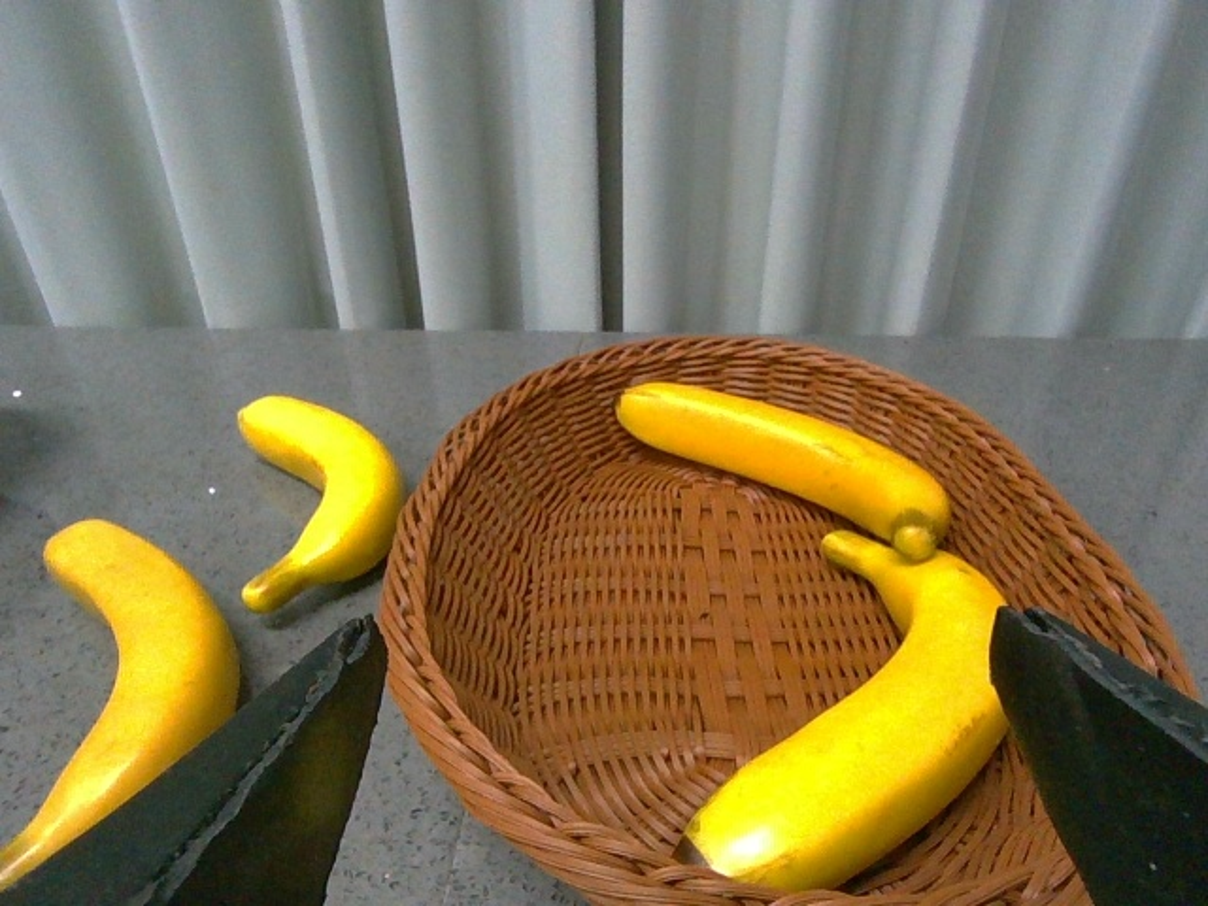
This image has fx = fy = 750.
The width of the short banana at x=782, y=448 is 40 mm.
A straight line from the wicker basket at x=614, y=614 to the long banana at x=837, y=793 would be 134 mm long.
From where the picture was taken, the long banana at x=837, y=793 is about 204 mm away.
